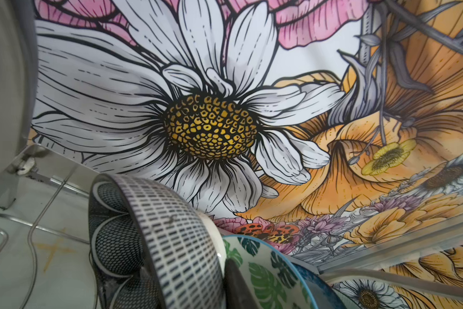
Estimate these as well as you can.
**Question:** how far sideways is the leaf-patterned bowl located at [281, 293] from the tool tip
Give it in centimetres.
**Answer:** right by 6.1 cm

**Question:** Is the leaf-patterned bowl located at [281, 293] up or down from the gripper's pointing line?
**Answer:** down

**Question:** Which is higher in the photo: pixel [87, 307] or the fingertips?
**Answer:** the fingertips

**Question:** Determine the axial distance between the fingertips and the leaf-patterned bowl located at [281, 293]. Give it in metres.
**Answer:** about 0.022 m

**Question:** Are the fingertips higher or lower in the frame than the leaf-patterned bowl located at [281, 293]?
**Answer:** higher

